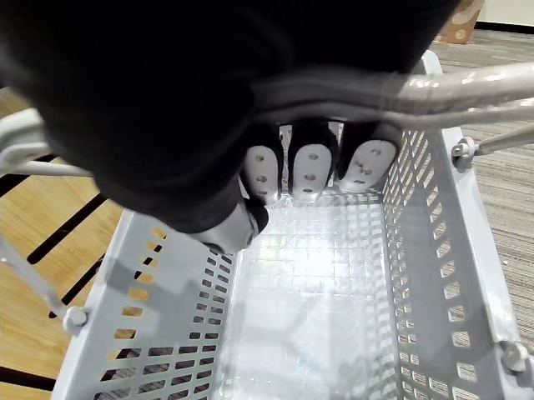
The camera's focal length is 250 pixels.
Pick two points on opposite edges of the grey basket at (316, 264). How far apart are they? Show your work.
Physical size ≈ 24.1 cm
Edge pixels: (103, 264), (499, 264)
Apparent size = 499 - 103 = 396 px
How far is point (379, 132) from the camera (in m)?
0.07
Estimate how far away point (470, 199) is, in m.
0.14
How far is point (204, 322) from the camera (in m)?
0.29
